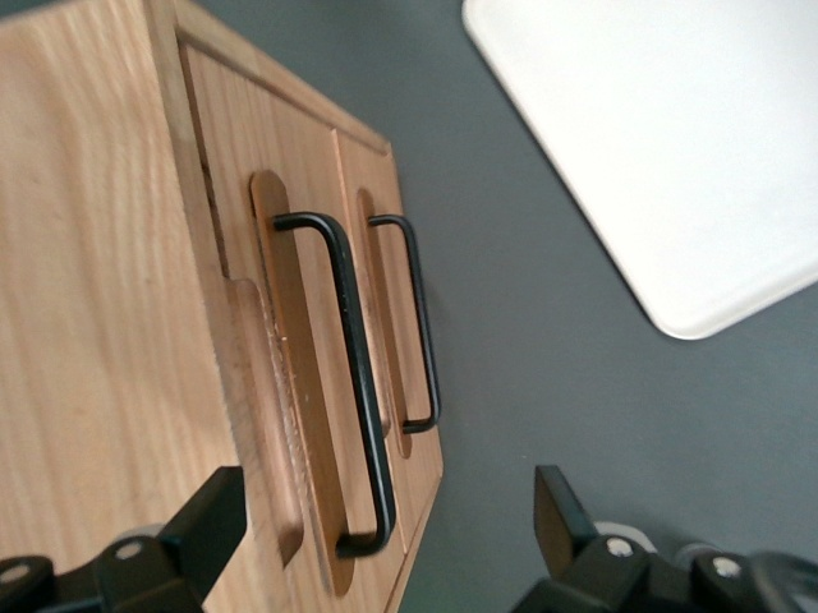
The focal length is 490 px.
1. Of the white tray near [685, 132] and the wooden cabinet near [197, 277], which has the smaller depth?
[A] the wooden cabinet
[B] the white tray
A
